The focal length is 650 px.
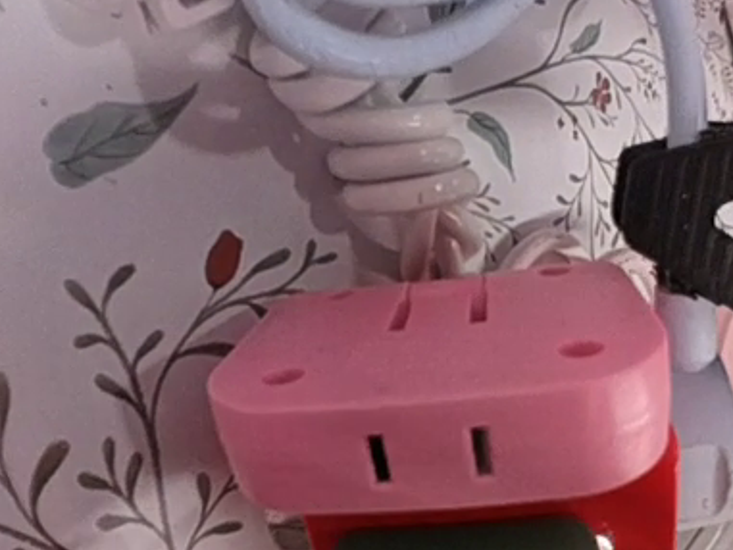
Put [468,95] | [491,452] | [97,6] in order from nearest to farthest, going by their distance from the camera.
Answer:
[491,452] → [97,6] → [468,95]

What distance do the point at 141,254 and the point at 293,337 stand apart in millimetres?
36

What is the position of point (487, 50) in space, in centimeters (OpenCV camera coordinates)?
(3.4, -6.4, 17.8)

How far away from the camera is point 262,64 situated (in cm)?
12.9

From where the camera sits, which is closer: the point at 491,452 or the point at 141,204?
the point at 491,452

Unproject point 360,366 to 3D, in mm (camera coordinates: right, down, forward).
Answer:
(-1, 12, 89)

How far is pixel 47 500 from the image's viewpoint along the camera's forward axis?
0.105m

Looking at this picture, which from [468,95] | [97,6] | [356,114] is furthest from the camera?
[468,95]

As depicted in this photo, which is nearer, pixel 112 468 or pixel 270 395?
pixel 270 395

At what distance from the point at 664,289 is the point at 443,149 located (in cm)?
5.0

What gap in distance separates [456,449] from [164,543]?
0.075 metres

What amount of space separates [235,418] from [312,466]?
1.2 cm

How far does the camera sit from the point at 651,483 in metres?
0.085

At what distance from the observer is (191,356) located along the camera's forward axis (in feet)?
0.408

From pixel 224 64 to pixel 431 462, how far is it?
86 mm

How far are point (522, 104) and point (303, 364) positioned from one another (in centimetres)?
13.2

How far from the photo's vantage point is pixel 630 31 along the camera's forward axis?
0.788 feet

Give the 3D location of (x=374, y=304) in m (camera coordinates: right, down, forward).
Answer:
(0.001, 0.005, 0.108)

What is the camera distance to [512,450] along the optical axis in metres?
0.077

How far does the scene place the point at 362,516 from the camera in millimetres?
92

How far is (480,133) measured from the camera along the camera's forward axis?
17.9 cm

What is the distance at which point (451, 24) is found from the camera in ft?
0.335

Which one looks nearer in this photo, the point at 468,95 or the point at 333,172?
the point at 333,172
